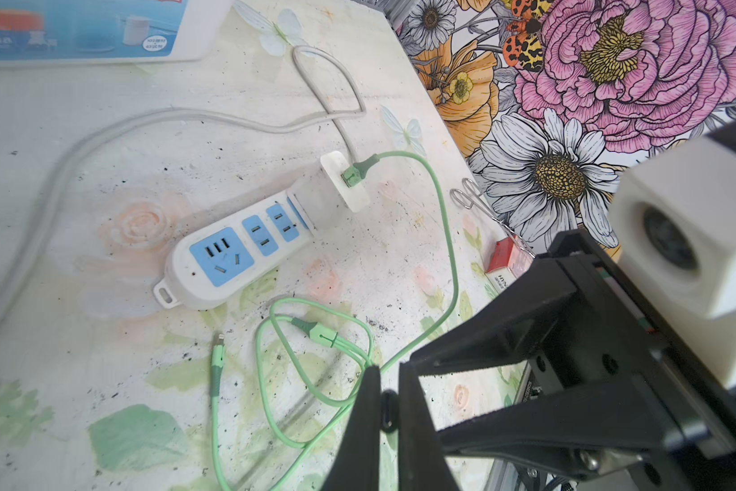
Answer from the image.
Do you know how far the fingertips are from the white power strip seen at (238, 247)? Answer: about 193mm
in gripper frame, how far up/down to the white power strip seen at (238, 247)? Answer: down: 44mm
